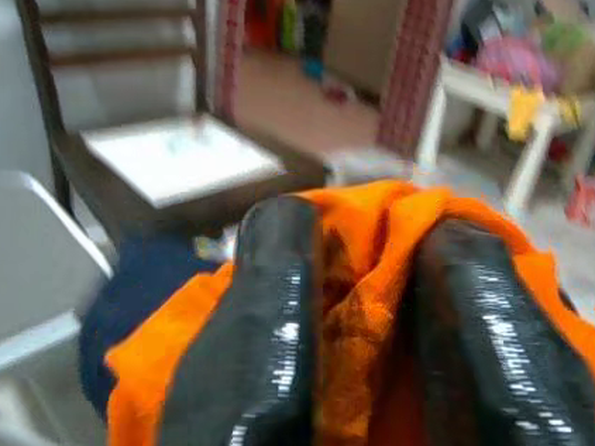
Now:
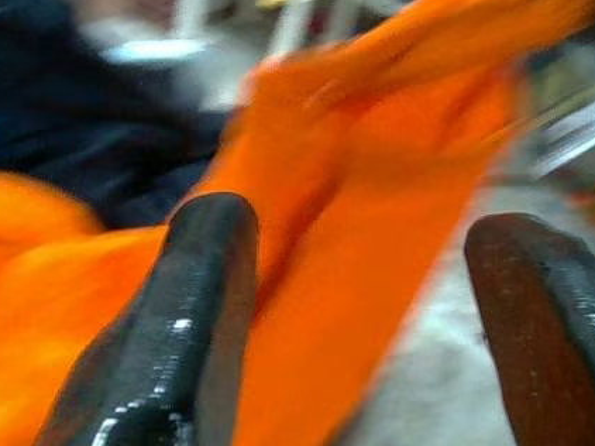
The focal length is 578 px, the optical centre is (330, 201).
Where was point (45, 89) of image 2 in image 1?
hidden
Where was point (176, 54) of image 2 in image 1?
hidden
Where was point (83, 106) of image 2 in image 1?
hidden
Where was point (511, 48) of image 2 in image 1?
out of view
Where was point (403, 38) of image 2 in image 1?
out of view
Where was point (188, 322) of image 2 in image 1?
on the gripper
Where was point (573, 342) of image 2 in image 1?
on the gripper
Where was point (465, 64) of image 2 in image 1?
out of view
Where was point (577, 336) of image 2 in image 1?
on the gripper
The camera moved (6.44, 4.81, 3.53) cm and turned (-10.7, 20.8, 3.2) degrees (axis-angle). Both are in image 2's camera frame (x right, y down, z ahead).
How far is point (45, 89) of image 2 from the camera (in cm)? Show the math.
Match in image 1: hidden, so can't triangulate
Estimated depth ≈ 35.4 cm
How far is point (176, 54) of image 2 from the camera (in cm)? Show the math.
Match in image 1: hidden, so can't triangulate
Estimated depth ≈ 52.9 cm
